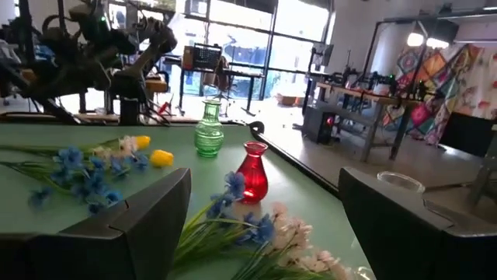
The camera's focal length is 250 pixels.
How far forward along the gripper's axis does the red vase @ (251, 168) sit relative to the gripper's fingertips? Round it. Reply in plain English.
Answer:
For the fingertips to be even with the red vase @ (251, 168), the arm must advance 12 in.
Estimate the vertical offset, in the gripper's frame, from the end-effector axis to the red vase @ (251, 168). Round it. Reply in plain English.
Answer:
For the arm to point straight at the red vase @ (251, 168), its up/down shift in the gripper frame is 6 in down.
